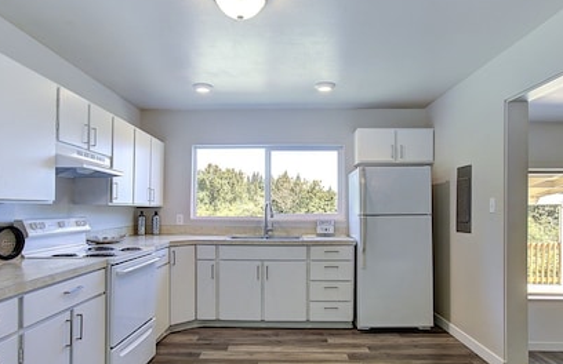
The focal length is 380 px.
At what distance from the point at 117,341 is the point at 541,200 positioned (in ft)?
14.3

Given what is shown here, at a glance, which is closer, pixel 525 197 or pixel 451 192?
pixel 525 197

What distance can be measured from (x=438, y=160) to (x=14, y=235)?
12.5 feet

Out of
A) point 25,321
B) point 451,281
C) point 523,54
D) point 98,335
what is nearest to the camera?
point 25,321

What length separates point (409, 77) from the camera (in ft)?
11.6

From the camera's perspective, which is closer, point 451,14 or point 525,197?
point 451,14

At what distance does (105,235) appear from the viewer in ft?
12.0

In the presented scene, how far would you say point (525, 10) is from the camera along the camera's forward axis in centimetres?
230

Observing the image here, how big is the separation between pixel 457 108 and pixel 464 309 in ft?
6.21

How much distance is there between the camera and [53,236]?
280 centimetres

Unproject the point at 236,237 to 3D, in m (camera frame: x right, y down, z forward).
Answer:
(-0.49, 0.62, 4.10)

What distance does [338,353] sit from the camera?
319cm

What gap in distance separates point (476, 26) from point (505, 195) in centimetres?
120

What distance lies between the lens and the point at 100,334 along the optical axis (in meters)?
2.24

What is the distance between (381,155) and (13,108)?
320 cm

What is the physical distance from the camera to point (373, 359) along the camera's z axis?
3.07 m

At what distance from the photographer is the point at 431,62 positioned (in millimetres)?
3155

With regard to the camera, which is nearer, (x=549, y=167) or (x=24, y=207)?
(x=24, y=207)

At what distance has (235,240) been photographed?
389cm

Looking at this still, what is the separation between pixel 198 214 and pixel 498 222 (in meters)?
3.15

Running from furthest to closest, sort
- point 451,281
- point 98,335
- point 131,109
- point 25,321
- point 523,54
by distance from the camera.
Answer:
point 131,109 > point 451,281 > point 523,54 > point 98,335 > point 25,321

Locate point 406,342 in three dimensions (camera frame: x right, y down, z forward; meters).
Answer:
(1.16, 1.51, 3.48)

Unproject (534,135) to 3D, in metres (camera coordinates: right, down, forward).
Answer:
(2.72, -0.49, 4.13)
